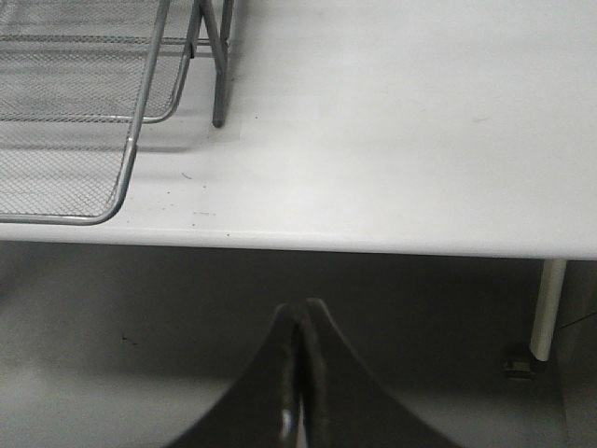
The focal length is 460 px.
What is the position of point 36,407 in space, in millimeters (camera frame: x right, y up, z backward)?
(-586, -439, -1049)

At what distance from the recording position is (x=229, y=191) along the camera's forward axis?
41.1 cm

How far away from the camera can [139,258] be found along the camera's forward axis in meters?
1.06

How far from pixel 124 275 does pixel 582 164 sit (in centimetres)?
101.7

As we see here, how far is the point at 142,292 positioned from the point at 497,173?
93.2 cm

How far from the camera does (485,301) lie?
1.03m

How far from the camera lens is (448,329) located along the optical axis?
101.2cm

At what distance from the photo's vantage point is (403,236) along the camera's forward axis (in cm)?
38.3

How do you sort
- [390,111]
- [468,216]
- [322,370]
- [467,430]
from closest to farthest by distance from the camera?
[322,370], [468,216], [390,111], [467,430]

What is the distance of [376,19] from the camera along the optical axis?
48.5 centimetres

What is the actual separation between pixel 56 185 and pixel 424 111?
1.144ft

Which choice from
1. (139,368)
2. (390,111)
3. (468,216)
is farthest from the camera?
(139,368)

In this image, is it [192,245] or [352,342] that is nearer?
[192,245]

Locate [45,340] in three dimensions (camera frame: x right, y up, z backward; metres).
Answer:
(-0.602, -0.305, -1.114)

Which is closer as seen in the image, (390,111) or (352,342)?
(390,111)

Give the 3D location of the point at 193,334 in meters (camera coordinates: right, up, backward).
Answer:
(-0.237, -0.282, -1.072)

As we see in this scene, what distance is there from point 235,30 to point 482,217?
314 mm

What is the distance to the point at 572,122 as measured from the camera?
417 mm

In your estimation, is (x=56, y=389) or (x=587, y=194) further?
(x=56, y=389)

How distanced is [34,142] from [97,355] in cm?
77.9

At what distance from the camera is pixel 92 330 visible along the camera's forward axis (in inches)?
43.52

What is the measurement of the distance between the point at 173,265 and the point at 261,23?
70.3cm

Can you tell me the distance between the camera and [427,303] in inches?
40.73
